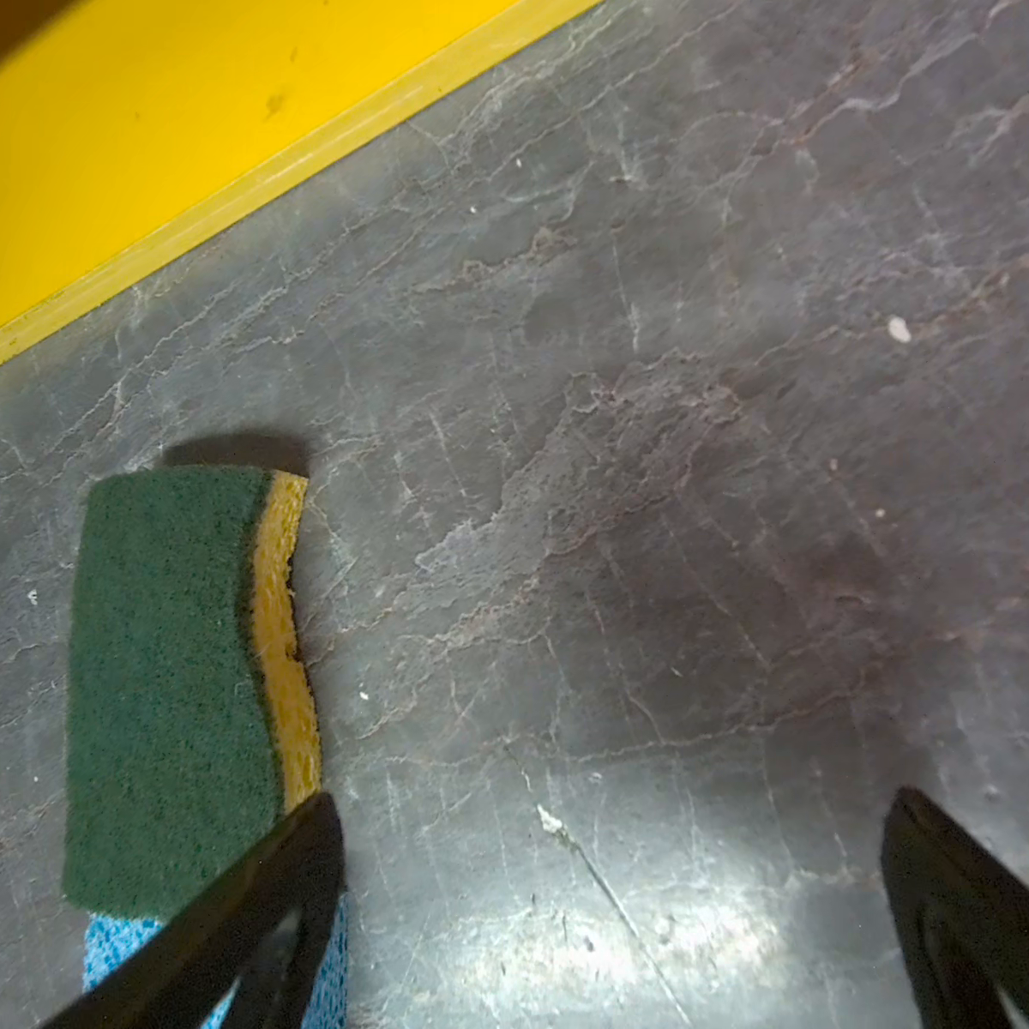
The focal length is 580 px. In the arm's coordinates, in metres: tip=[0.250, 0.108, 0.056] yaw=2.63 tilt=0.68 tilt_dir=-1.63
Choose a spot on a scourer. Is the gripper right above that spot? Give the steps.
Scourer: at (189, 701)
Spot straight below the gripper: (662, 751)
Offset right in the image: about -0.120 m
Offset up in the image: about 0.009 m
Image right, in the arm's axes = (cos(yaw), sin(yaw)) = (cos(2.63), sin(2.63)) = (-0.872, 0.490)
Image up, in the arm's axes = (-sin(yaw), cos(yaw)) = (-0.490, -0.872)
Move = offset right * image right + offset up * image up = -0.120 * (-0.872, 0.490) + 0.009 * (-0.490, -0.872) = (0.100, -0.067) m
New position = tip + move = (0.250, 0.108) + (0.100, -0.067) = (0.350, 0.041) m
Distance to move = sqrt(0.100^2 + (-0.067)^2) = 0.120 m
Lined up (within 0.02 m)? 0.120 >= 0.02, so no
